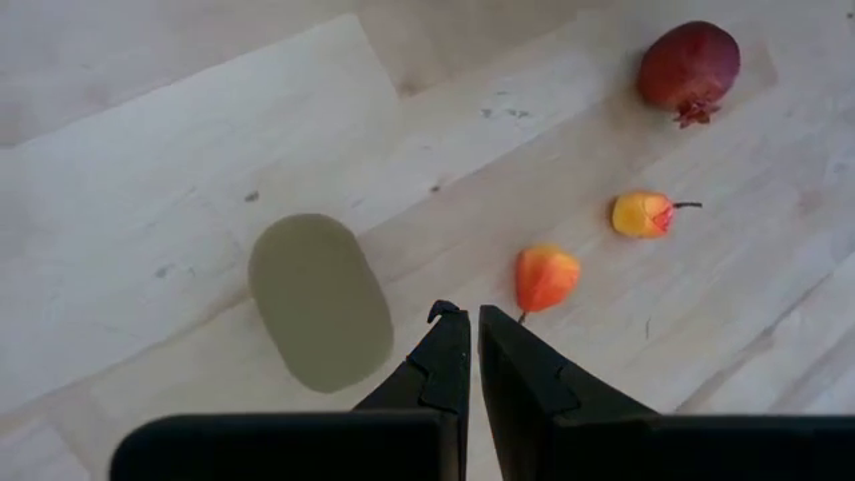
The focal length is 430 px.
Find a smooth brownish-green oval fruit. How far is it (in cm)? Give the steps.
Pixel: (313, 281)
Endpoints: (280, 220), (359, 379)
Apparent size = sqrt((359 - 280)^2 + (379 - 220)^2) = 178 px
Real size ≈ 6.7 cm
Distance from the camera = focal length * real size / apparent size = 430 * 6.7 / 178 = 16.2 cm
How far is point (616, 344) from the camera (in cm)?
24.8
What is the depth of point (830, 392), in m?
0.306
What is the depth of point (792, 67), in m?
0.295
